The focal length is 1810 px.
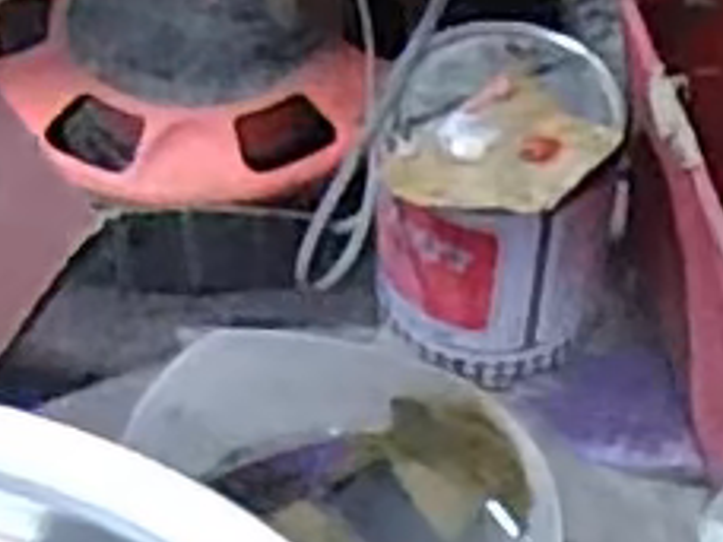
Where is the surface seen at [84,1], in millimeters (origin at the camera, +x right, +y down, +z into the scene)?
(-124, -121, 828)

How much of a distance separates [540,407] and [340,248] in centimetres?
11.4

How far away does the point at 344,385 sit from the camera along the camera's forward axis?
734mm

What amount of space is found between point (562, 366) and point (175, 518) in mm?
337

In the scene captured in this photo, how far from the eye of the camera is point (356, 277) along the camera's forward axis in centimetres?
82.4

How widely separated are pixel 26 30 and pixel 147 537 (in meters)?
0.41

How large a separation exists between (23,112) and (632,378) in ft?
0.95

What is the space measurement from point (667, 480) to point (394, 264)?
0.15m

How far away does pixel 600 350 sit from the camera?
2.728 feet

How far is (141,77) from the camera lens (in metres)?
0.80

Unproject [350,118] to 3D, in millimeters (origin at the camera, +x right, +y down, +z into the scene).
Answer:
(-5, -67, 803)

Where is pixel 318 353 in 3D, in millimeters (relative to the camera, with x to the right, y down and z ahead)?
(-17, 32, 719)

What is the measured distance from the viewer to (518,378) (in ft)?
2.65

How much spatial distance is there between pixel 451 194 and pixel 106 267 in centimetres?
17.9

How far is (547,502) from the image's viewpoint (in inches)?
27.62

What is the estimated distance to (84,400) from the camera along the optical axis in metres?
0.80

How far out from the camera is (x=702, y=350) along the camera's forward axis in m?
0.76

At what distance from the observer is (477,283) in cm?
75.1
